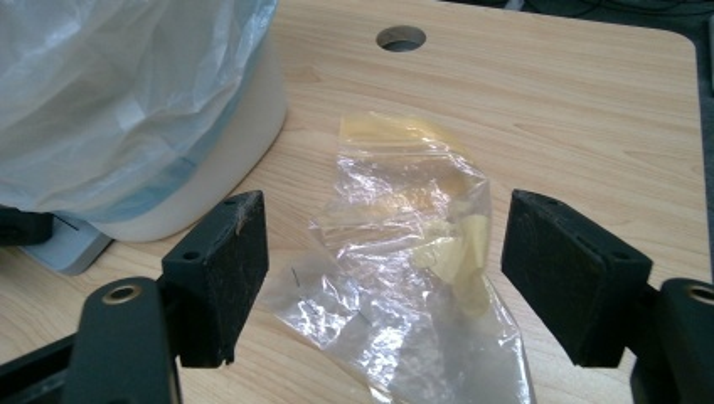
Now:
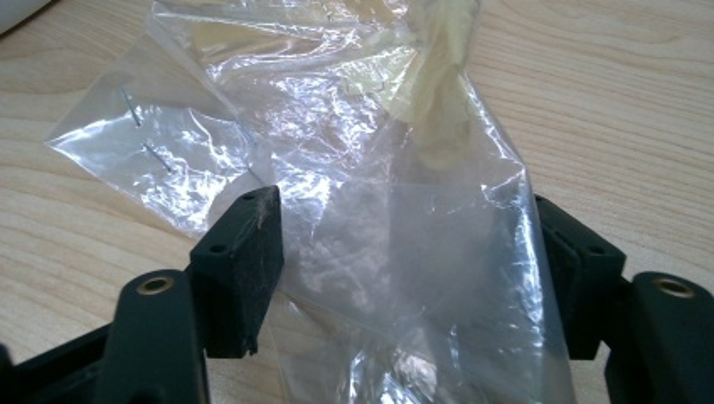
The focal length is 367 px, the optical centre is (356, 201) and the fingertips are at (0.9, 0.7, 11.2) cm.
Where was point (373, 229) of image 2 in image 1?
[434, 350]
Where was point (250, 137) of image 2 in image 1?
[359, 291]
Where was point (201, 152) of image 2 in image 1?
[332, 301]
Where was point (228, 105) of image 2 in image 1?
[346, 272]
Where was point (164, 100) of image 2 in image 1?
[311, 270]
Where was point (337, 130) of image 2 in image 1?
[409, 288]
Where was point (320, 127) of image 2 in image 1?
[399, 286]
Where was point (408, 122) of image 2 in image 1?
[452, 284]
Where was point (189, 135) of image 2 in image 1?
[325, 291]
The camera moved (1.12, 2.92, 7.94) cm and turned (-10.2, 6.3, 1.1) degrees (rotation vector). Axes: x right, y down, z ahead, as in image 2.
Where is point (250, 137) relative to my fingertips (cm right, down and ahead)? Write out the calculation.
Same point in image 1: (359, 291)
Lens distortion: small
With the camera's turn undone = (359, 291) rotated by (10.2, -6.3, -1.1) degrees = (320, 224)
Parallax in y = 224 - 137 = 87 px
Pixels from centre = 224 - 201 = 23 px
Depth = (focal length × move down - pixels from centre × move ahead) / parallax = (367 × 2.92 - 23 × 7.94) / 87 = (1071.64 - 182.62) / 87 = 889.02 / 87 = 10.2 cm
Right of the camera = (x - centre x) × depth / focal length = (250 - 356) × 10.2 / 367 = -2.9 cm
Down from the camera = (y - centre y) × depth / focal length = (137 - 201) × 10.2 / 367 = -1.8 cm
Offset = (right, down, depth) - fingertips = (-2.9, -1.8, 10.2) - (0.9, 0.7, 11.2) = (-3.8, -2.5, -1.0) cm
Between the fingers? no
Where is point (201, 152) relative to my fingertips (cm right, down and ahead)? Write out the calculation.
Same point in image 1: (332, 301)
Lens distortion: small
With the camera's turn undone = (332, 301) rotated by (10.2, -6.3, -1.1) degrees = (294, 235)
Parallax in x = 294 - 201 = 93 px
Pixels from centre = 294 - 356 = -62 px
Depth = (focal length × move right - pixels from centre × move ahead) / parallax = (367 × 1.12 - (-62) × 7.94) / 93 = (411.04 - (-492.28)) / 93 = 903.32 / 93 = 9.7 cm
Right of the camera = (x - centre x) × depth / focal length = (201 - 356) × 9.7 / 367 = -4.1 cm
Down from the camera = (y - centre y) × depth / focal length = (152 - 201) × 9.7 / 367 = -1.3 cm
Offset = (right, down, depth) - fingertips = (-4.1, -1.3, 9.7) - (0.9, 0.7, 11.2) = (-5.0, -2.0, -1.5) cm
Between the fingers? no
